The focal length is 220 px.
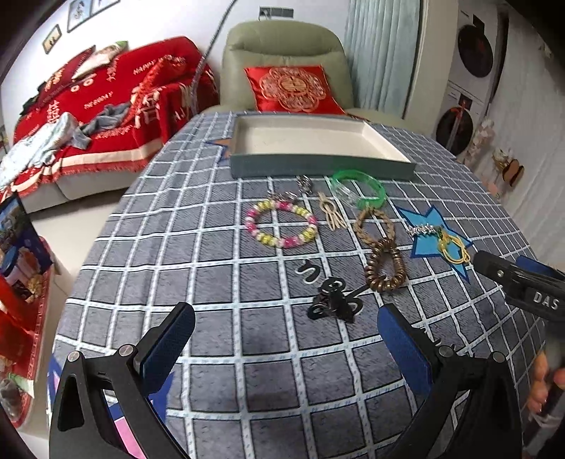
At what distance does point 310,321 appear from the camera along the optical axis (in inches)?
6.15

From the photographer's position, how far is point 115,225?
211mm

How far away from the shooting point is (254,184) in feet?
0.890

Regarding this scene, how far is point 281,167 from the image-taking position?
0.276 meters

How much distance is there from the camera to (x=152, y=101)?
25.48 inches

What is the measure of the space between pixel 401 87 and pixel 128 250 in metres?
1.331

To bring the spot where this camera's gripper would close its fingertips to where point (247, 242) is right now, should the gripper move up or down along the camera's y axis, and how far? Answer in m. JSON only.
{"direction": "up", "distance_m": 0.034}

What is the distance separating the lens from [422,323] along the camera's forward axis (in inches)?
6.02

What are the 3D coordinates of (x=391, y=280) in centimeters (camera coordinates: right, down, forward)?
(8.9, 3.3, 16.6)

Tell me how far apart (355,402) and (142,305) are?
0.600 feet

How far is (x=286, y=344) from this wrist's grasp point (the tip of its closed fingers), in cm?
4.0

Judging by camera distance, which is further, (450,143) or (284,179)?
(450,143)

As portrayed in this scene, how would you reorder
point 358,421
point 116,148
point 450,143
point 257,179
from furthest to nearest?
point 450,143, point 116,148, point 257,179, point 358,421

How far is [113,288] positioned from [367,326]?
23.1 cm

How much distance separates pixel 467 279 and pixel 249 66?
1261 millimetres

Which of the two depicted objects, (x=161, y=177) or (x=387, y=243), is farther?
(x=161, y=177)

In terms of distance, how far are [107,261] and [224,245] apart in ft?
0.449

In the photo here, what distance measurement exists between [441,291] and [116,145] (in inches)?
48.98

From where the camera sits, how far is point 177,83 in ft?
2.553

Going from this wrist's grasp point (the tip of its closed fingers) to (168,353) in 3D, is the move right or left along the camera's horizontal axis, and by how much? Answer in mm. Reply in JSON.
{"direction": "left", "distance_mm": 48}

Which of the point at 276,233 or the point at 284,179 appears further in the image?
the point at 284,179

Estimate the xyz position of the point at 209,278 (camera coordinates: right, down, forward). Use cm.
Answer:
(-6.4, 3.1, 17.6)

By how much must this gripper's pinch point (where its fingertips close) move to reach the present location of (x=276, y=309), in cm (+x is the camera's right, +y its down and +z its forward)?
(-0.6, 1.7, 3.1)

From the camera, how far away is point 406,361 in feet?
0.228

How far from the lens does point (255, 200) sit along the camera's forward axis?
0.249 m

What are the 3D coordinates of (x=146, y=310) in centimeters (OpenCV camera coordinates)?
(-11.7, 5.8, 15.0)

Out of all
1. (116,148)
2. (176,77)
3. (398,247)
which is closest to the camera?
(398,247)
